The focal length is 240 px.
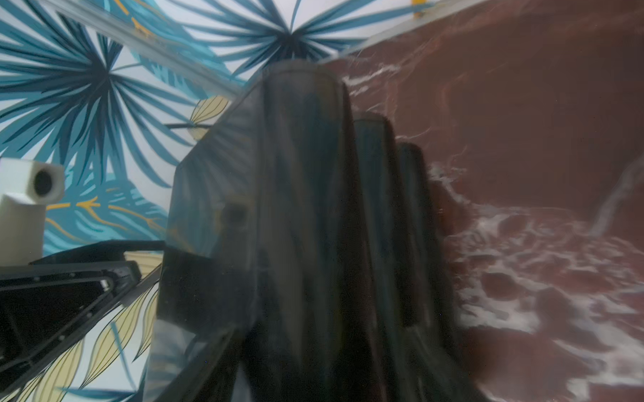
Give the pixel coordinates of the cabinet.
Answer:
(305, 212)

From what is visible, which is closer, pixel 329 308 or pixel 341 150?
pixel 329 308

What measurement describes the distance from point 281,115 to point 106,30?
0.616 meters

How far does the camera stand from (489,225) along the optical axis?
0.205 m

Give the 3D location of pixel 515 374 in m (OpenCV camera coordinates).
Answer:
(0.140, 0.117, 0.177)

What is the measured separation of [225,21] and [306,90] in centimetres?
41.1

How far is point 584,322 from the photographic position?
16.0 cm

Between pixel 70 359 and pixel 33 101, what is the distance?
1.602ft

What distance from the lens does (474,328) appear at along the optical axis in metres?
0.199

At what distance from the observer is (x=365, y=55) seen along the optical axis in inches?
13.58

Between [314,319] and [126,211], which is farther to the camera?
[126,211]

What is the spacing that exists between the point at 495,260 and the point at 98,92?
2.353 feet

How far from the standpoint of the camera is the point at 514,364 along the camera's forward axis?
179 millimetres

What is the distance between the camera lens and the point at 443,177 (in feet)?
0.782

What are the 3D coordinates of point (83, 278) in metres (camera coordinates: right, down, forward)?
(-0.149, 0.045, 0.148)

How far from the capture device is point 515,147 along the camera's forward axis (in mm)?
203

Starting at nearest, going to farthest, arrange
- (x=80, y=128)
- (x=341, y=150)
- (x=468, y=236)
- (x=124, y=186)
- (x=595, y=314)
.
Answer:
1. (x=341, y=150)
2. (x=595, y=314)
3. (x=468, y=236)
4. (x=80, y=128)
5. (x=124, y=186)

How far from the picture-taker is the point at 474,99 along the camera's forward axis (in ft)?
0.761
